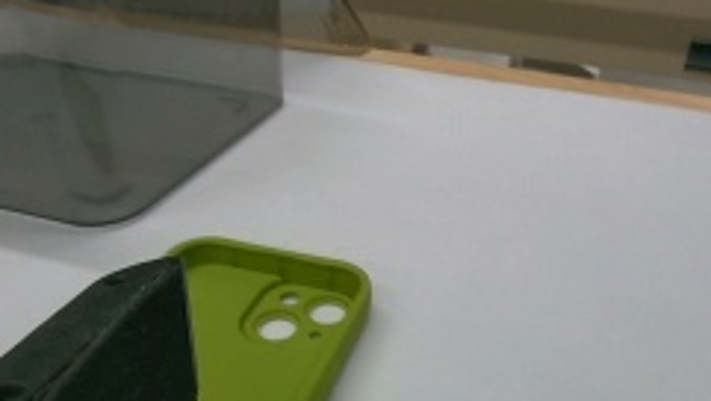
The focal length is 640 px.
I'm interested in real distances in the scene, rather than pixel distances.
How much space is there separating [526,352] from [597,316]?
35 millimetres

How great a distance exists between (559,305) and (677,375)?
4.7cm

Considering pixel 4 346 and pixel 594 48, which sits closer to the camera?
pixel 4 346

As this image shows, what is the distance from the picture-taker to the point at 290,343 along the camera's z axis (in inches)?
8.18

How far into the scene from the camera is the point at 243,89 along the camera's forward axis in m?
0.336

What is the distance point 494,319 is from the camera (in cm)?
21.9

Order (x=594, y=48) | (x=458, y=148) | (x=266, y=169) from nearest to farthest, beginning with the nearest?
(x=266, y=169) < (x=458, y=148) < (x=594, y=48)

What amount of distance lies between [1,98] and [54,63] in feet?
0.103

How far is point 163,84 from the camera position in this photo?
0.276 meters

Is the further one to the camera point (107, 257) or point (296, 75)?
point (296, 75)

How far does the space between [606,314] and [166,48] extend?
202mm

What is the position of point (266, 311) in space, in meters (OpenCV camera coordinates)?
(-0.030, 0.039, 0.223)

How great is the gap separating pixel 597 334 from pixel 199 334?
0.134m

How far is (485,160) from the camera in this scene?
1.071 ft

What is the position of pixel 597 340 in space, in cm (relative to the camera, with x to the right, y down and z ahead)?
(8.2, 4.8, 20.8)

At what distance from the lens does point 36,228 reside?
0.892 ft

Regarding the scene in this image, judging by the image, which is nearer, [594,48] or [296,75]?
[296,75]

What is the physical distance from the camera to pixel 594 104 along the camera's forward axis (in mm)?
392

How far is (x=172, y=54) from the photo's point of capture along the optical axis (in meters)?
0.277

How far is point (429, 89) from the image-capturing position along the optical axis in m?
0.415

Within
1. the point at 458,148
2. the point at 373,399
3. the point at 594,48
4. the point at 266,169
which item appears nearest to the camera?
the point at 373,399

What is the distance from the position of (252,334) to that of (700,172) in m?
0.242

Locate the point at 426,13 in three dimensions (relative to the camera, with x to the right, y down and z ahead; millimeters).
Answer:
(168, -433, 1510)
